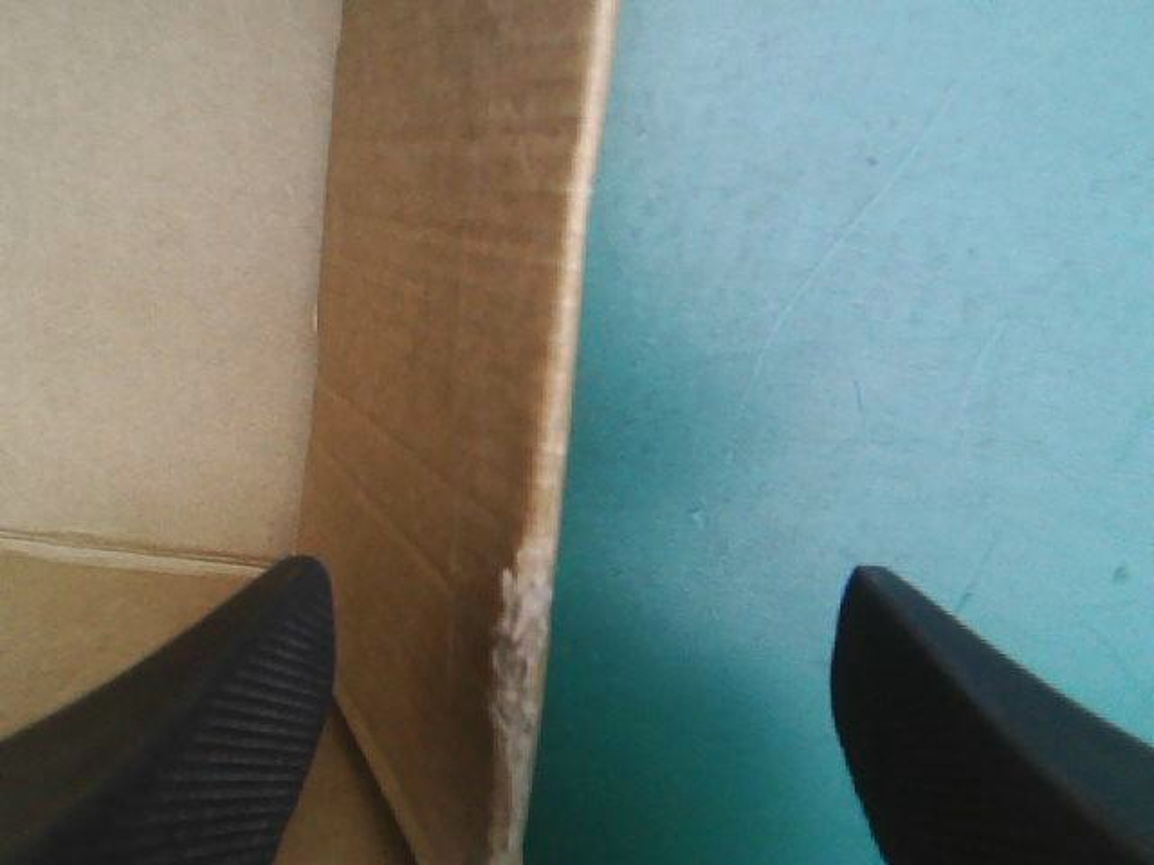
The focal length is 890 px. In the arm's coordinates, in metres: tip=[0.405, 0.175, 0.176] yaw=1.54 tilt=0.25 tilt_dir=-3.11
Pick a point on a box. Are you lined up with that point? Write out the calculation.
Box: at (213, 418)
Going straight down, the gripper lands at: (585, 487)
Error right in the picture ≈ -0.083 m
Error up in the picture ≈ 0.015 m
Picture right, in the arm's axes = (cos(yaw), sin(yaw)) = (cos(1.54), sin(1.54)) = (0.031, 1.000)
Picture up, in the arm's axes = (-sin(yaw), cos(yaw)) = (-1.000, 0.031)
Move = error right × picture right + error up × picture up = -0.083 × (0.031, 1.000) + 0.015 × (-1.000, 0.031) = (-0.018, -0.083) m
Goal = tip + move = (0.405, 0.175) + (-0.018, -0.083) = (0.387, 0.092) m
Distance to move = √((-0.018)² + (-0.083)²) = 0.085 m
Lined up (within 0.02 m)? 0.085 ≥ 0.02, so no
